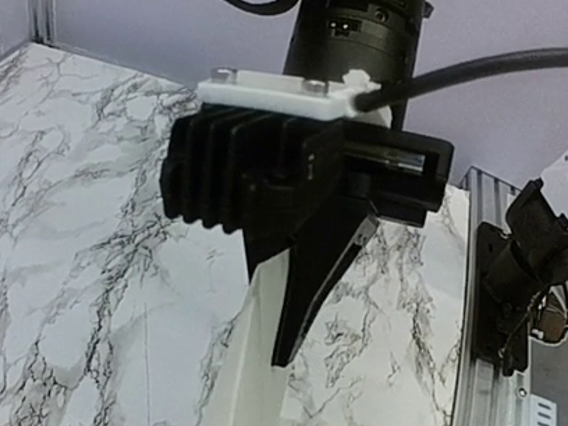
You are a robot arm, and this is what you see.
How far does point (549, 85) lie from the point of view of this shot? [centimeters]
approximately 54.1cm
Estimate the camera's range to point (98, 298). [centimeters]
approximately 38.6cm
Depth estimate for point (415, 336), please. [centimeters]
approximately 43.2cm
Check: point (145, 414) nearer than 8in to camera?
nope
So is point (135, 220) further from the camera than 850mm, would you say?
nope
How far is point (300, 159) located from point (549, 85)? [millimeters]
approximately 587mm
